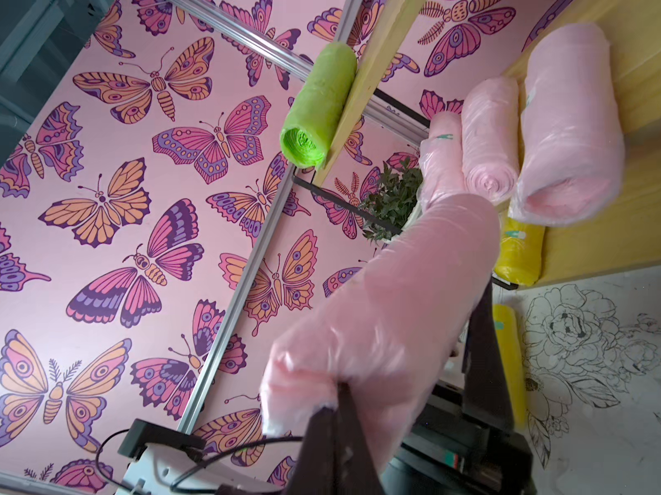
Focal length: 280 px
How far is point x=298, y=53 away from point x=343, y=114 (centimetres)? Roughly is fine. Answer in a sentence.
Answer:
The distance separating point x=298, y=53 and point x=343, y=114 is roughly 59 cm.
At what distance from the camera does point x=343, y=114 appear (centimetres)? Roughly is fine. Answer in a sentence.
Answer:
Relative to the camera, point x=343, y=114 sits at a depth of 28 cm.
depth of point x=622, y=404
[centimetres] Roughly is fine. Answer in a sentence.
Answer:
Measured from the camera, point x=622, y=404 is 27 cm away.
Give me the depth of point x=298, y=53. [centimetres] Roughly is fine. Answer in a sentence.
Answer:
Looking through the camera, point x=298, y=53 is about 73 cm away.
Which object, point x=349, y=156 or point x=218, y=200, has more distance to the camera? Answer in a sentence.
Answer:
Out of point x=349, y=156 and point x=218, y=200, the one further from the camera is point x=349, y=156.
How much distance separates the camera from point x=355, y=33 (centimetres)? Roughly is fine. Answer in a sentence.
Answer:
The distance from the camera to point x=355, y=33 is 63 cm.
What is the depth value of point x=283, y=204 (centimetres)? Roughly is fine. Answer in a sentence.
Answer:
The camera's distance to point x=283, y=204 comes out to 68 cm.
